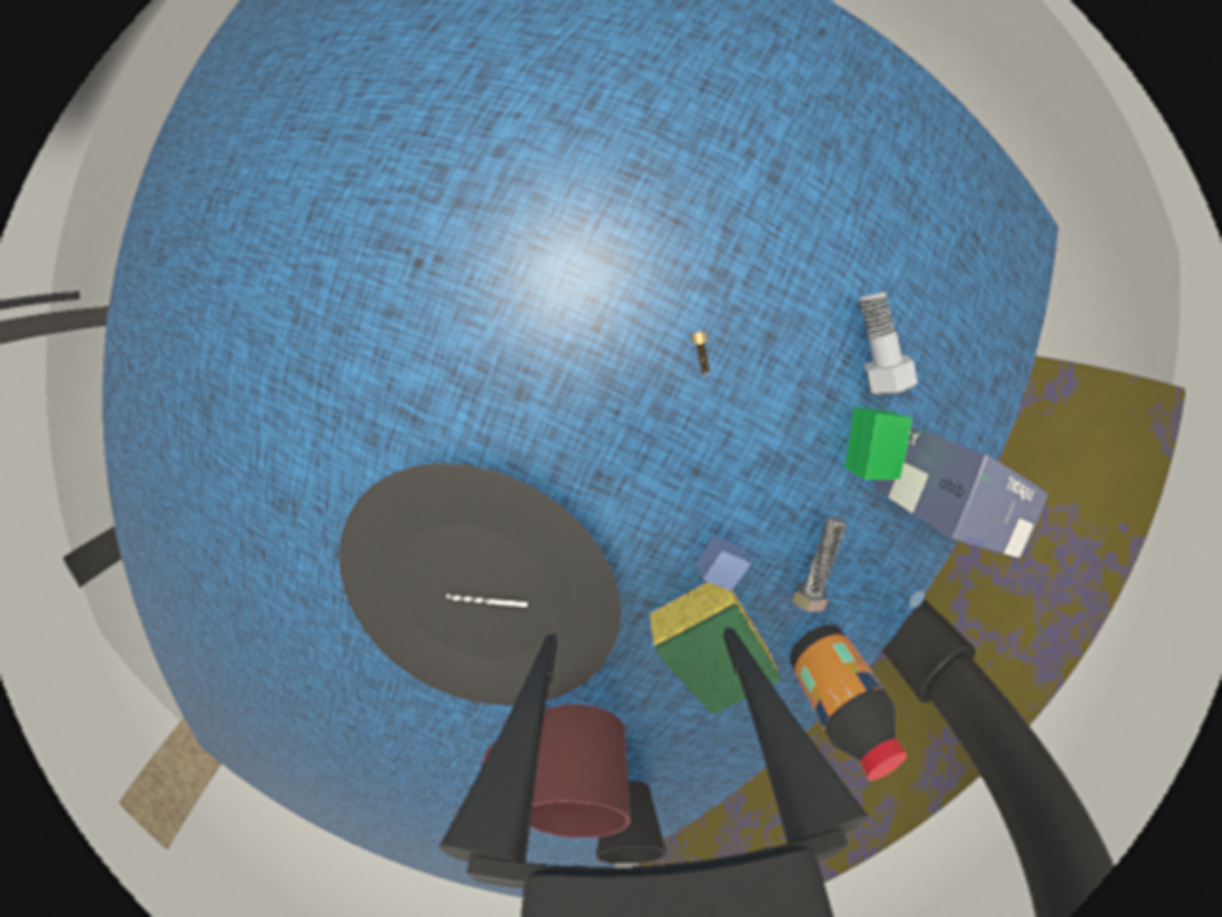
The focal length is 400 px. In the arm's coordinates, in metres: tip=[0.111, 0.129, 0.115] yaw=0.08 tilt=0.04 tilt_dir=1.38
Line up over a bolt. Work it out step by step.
Bolt: at (701, 350)
Going straight down, the gripper lands at: (625, 511)
Offset right in the image ~ 0.042 m
Offset up in the image ~ 0.098 m
Image right, in the arm's axes = (cos(yaw), sin(yaw)) = (cos(0.08), sin(0.08)) = (0.997, 0.080)
Image up, in the arm's axes = (-sin(yaw), cos(yaw)) = (-0.080, 0.997)
Move = offset right * image right + offset up * image up = 0.042 * (0.997, 0.080) + 0.098 * (-0.080, 0.997) = (0.034, 0.101) m
Target = tip + move = (0.111, 0.129) + (0.034, 0.101) = (0.145, 0.230) m
Length of the move = sqrt(0.034**2 + 0.101**2) = 0.107 m
Already lined up (within 0.02 m)? 0.107 >= 0.02, so no
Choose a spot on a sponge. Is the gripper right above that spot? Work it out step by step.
Sponge: at (703, 646)
Going straight down, the gripper lands at: (625, 511)
Offset right in the image ~ 0.048 m
Offset up in the image ~ -0.080 m
Image right, in the arm's axes = (cos(yaw), sin(yaw)) = (cos(0.08), sin(0.08)) = (0.997, 0.080)
Image up, in the arm's axes = (-sin(yaw), cos(yaw)) = (-0.080, 0.997)
Move = offset right * image right + offset up * image up = 0.048 * (0.997, 0.080) + (-0.080) * (-0.080, 0.997) = (0.054, -0.076) m
Target = tip + move = (0.111, 0.129) + (0.054, -0.076) = (0.165, 0.053) m
Length of the move = sqrt(0.054**2 + (-0.076)**2) = 0.093 m
Lined up (within 0.02 m)? 0.093 >= 0.02, so no
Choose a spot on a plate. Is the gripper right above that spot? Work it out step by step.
Plate: at (484, 556)
Going straight down, the gripper lands at: (625, 511)
Offset right in the image ~ -0.094 m
Offset up in the image ~ -0.031 m
Image right, in the arm's axes = (cos(yaw), sin(yaw)) = (cos(0.08), sin(0.08)) = (0.997, 0.080)
Image up, in the arm's axes = (-sin(yaw), cos(yaw)) = (-0.080, 0.997)
Move = offset right * image right + offset up * image up = -0.094 * (0.997, 0.080) + (-0.031) * (-0.080, 0.997) = (-0.091, -0.038) m
Target = tip + move = (0.111, 0.129) + (-0.091, -0.038) = (0.020, 0.091) m
Length of the move = sqrt((-0.091)**2 + (-0.038)**2) = 0.099 m
Lined up (within 0.02 m)? 0.099 >= 0.02, so no
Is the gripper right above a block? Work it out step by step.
Block: at (722, 562)
Going straight down, the gripper lands at: (625, 511)
Offset right in the image ~ 0.058 m
Offset up in the image ~ -0.027 m
Image right, in the arm's axes = (cos(yaw), sin(yaw)) = (cos(0.08), sin(0.08)) = (0.997, 0.080)
Image up, in the arm's axes = (-sin(yaw), cos(yaw)) = (-0.080, 0.997)
Move = offset right * image right + offset up * image up = 0.058 * (0.997, 0.080) + (-0.027) * (-0.080, 0.997) = (0.060, -0.022) m
Target = tip + move = (0.111, 0.129) + (0.060, -0.022) = (0.171, 0.107) m
Length of the move = sqrt(0.060**2 + (-0.022)**2) = 0.064 m
Lined up (within 0.02 m)? 0.064 >= 0.02, so no
